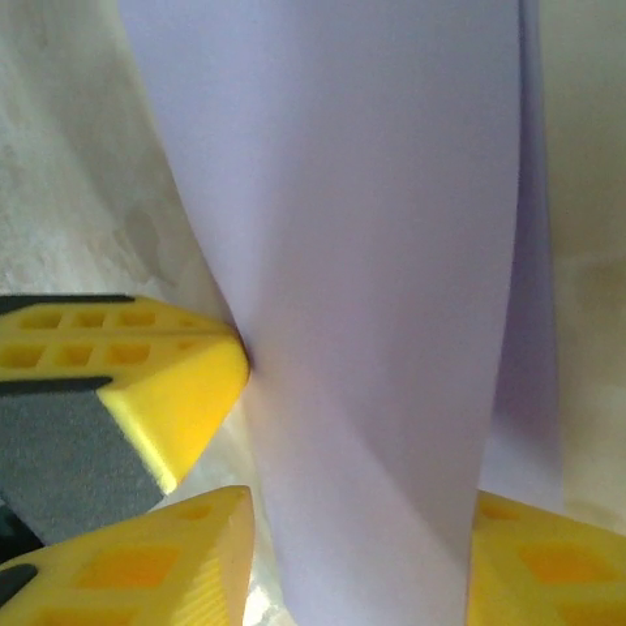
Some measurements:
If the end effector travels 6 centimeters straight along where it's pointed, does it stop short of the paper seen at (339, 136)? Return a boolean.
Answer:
false
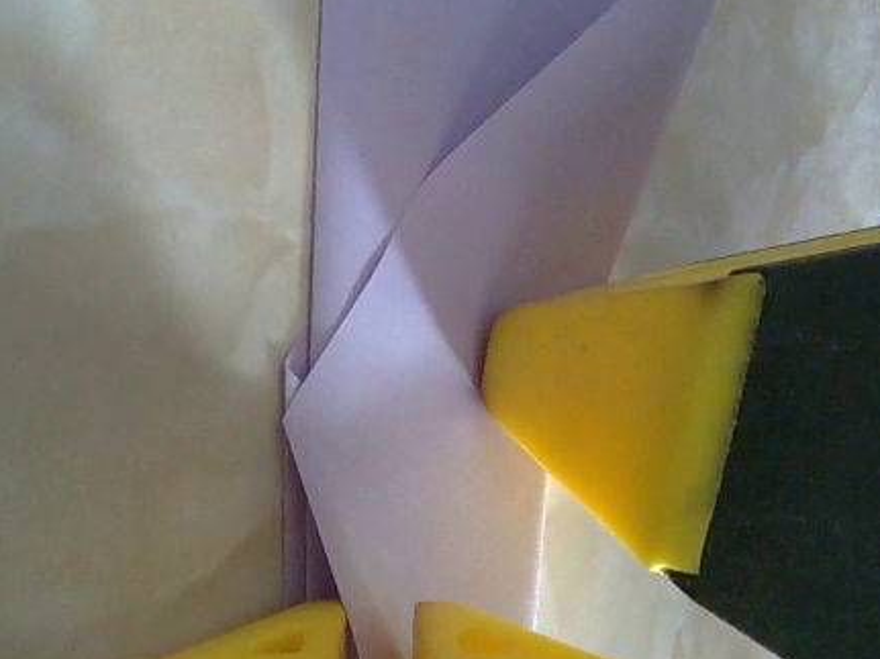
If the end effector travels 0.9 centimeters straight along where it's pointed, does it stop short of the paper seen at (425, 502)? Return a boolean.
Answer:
true
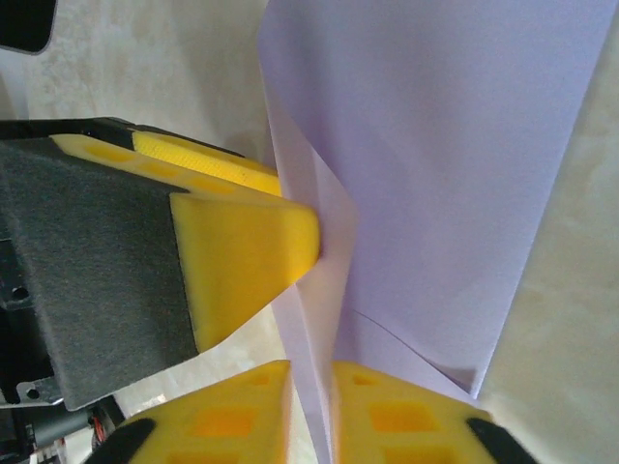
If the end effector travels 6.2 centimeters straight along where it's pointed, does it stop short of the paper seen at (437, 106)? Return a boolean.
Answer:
false
